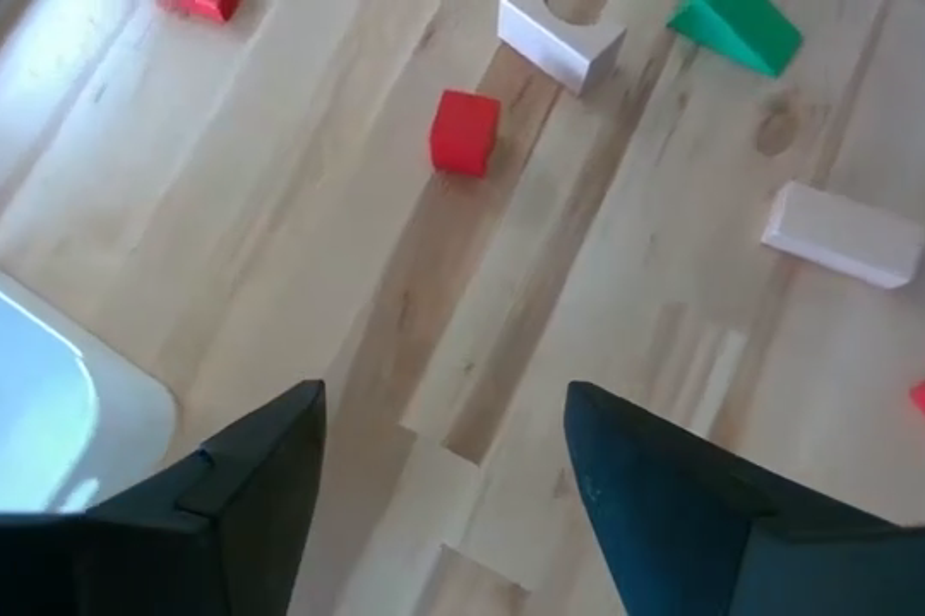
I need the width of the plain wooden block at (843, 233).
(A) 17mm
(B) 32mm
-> (B)
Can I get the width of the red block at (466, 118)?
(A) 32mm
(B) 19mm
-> (A)
